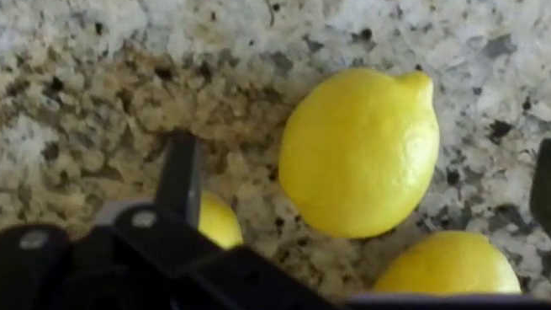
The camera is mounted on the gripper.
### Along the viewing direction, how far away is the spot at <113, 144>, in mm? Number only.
270

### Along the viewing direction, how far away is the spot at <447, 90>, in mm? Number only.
265

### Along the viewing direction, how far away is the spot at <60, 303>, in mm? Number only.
106

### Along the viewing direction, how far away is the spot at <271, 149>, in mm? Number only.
272

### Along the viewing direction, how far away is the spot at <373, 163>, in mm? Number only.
222

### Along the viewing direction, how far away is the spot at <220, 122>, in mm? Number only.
267

